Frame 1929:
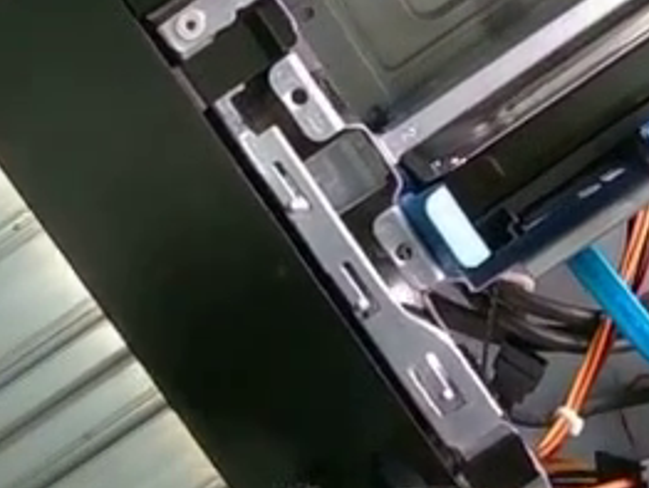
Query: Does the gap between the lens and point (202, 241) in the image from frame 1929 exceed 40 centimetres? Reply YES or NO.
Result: NO
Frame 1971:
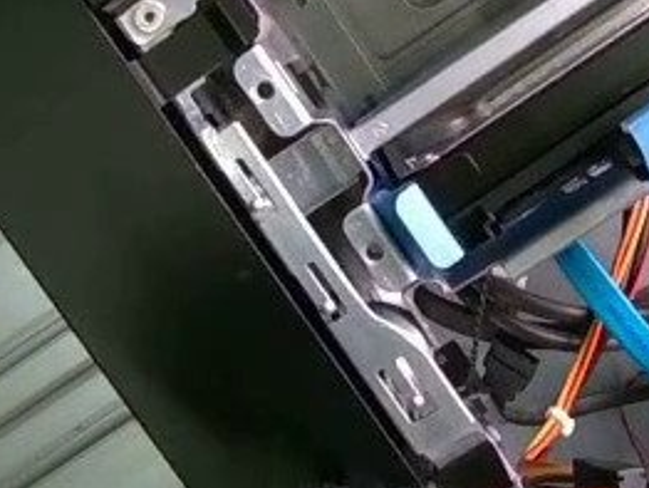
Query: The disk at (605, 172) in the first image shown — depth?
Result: The disk at (605, 172) in the first image shown sits about 19.4 centimetres away.
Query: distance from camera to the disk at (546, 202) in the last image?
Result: Roughly 19.0 centimetres.
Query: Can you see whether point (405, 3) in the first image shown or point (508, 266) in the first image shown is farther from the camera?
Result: I'd go with point (405, 3) in the first image shown.
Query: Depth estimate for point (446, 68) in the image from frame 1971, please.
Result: Close to 18.2 centimetres.
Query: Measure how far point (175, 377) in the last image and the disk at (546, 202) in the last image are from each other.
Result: 7.7 centimetres or so.
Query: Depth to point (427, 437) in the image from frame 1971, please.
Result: 18.1 centimetres or so.
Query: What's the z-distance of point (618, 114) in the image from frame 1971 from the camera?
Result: 18.2 centimetres, roughly.
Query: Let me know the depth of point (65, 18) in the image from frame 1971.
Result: The camera is 16.1 centimetres from point (65, 18) in the image from frame 1971.
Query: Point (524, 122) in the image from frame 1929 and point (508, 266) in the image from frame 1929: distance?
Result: Around 3.0 centimetres.
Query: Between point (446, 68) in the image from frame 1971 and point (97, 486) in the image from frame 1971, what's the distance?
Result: It comes to 24.4 centimetres.
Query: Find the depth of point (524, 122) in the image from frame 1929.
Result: Somewhere near 19.2 centimetres.
